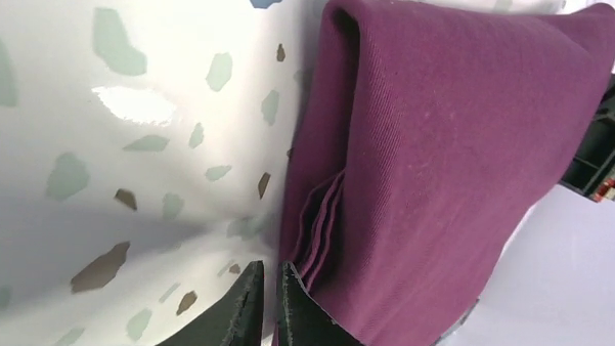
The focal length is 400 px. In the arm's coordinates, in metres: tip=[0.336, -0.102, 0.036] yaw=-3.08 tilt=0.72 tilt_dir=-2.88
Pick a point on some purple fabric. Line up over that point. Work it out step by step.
Purple fabric: at (447, 115)
Going straight down, the gripper lands at: (230, 226)
Error right in the picture ~ 0.064 m
Error up in the picture ~ 0.048 m
Picture right, in the arm's axes = (cos(yaw), sin(yaw)) = (cos(-3.08), sin(-3.08)) = (-0.998, -0.062)
Picture up, in the arm's axes = (-sin(yaw), cos(yaw)) = (0.062, -0.998)
Move = error right * picture right + error up * picture up = 0.064 * (-0.998, -0.062) + 0.048 * (0.062, -0.998) = (-0.061, -0.052) m
Target = tip + move = (0.336, -0.102) + (-0.061, -0.052) = (0.275, -0.154) m
Distance to move = sqrt((-0.061)**2 + (-0.052)**2) = 0.080 m
Lined up already (within 0.02 m)? 0.080 >= 0.02, so no
